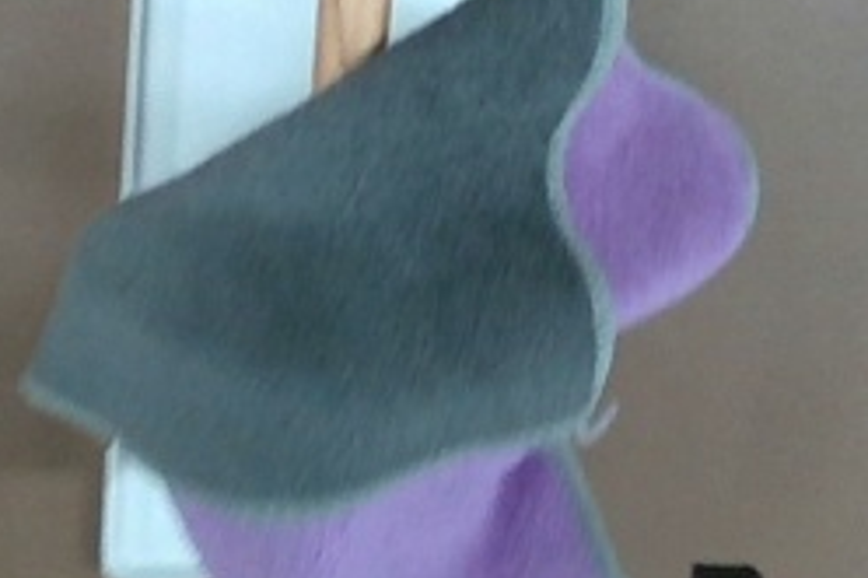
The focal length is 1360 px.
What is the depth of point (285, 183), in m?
0.287
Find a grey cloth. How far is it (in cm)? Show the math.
Location: (362, 296)
Edge pixels: (289, 114), (483, 447)
Apparent span = √((483 - 289)² + (447 - 114)²) = 385 px
True span ≈ 8.0 cm
Depth = focal length × true span / apparent span = 1360 × 8.0 / 385 = 28.3 cm
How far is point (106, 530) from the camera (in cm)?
42.6
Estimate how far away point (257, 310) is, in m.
0.288
